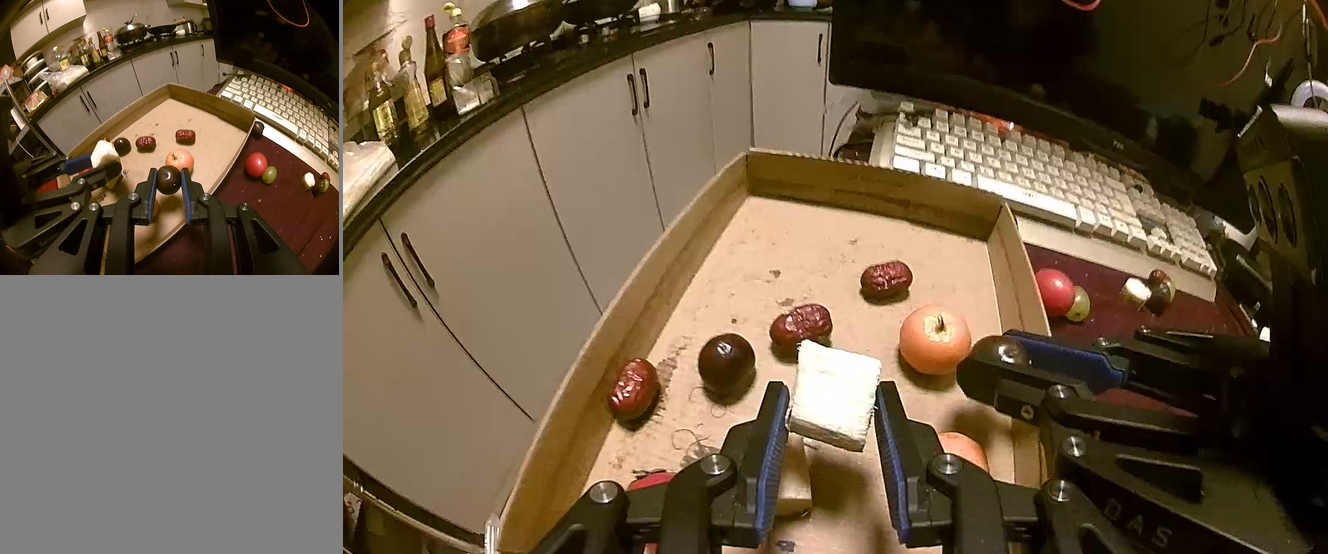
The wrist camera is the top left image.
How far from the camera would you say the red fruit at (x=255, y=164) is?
131 mm
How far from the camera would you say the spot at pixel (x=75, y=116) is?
672 mm
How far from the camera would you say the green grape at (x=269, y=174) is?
126 mm
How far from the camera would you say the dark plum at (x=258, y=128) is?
176 mm
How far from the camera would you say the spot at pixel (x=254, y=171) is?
131 mm
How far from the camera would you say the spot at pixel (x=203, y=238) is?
110 mm
